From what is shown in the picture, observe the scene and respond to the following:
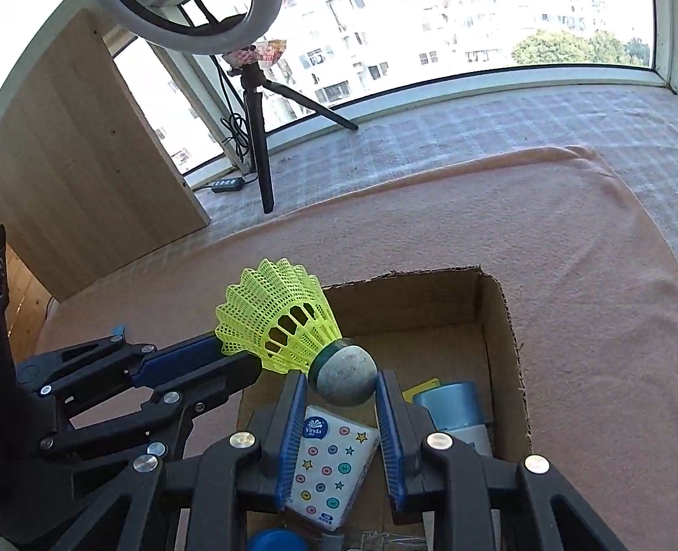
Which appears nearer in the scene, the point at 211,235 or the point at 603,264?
the point at 603,264

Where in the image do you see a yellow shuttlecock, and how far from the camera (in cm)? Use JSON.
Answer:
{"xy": [285, 320], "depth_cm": 14.1}

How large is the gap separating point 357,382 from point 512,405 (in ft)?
0.333

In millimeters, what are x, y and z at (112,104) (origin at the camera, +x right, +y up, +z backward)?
(-310, 241, -319)

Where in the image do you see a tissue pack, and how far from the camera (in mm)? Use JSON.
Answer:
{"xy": [331, 462], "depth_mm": 183}

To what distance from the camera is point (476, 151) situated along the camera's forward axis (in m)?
0.354

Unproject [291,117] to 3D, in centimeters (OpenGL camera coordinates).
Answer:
(-8.1, 27.3, -50.9)

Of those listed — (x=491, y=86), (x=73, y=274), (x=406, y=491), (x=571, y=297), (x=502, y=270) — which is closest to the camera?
(x=406, y=491)

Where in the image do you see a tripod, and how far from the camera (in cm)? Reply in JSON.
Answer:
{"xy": [260, 141], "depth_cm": 37.9}

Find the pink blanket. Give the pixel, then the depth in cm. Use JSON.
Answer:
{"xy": [574, 299], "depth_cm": 21.3}

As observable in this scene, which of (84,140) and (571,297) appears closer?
(571,297)

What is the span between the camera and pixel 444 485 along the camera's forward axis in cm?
6.1

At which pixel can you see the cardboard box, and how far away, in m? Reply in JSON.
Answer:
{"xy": [508, 330], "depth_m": 0.164}

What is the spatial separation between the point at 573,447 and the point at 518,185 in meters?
0.256

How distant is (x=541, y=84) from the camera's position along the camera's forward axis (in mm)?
397

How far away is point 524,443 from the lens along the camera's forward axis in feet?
0.422

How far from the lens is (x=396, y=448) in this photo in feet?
0.244

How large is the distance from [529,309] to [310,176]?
328mm

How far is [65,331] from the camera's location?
1.658ft

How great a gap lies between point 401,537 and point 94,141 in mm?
587

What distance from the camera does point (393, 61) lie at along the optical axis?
0.437m

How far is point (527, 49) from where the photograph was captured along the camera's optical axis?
0.387 m

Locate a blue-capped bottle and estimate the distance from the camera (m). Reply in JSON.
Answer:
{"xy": [459, 414], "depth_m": 0.171}
